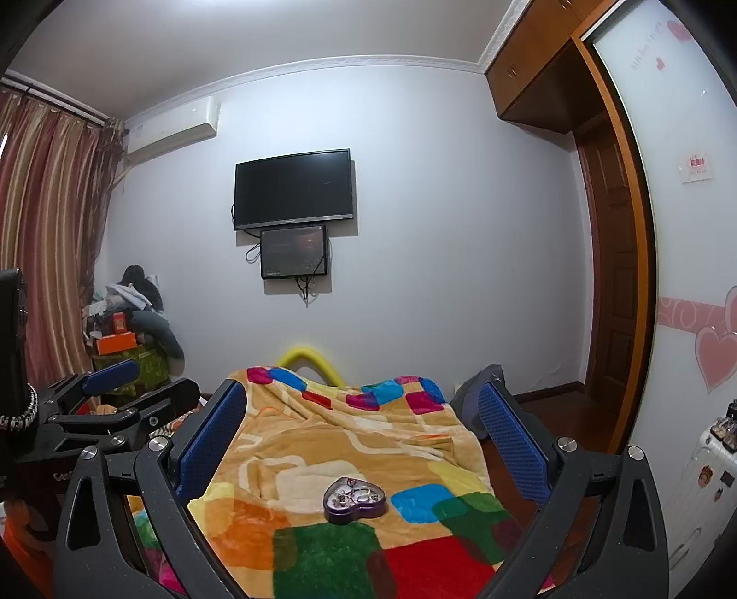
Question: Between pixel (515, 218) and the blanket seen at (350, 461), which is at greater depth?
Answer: Pixel (515, 218).

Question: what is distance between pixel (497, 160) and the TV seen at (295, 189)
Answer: 1.34 meters.

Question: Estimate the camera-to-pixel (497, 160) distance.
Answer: 1.57 meters.

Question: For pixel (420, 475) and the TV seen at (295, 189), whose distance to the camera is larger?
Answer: The TV seen at (295, 189).

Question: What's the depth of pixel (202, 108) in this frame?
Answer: 1.40 meters.

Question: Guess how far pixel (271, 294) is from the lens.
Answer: 1.68 meters.

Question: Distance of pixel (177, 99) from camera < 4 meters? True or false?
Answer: True.

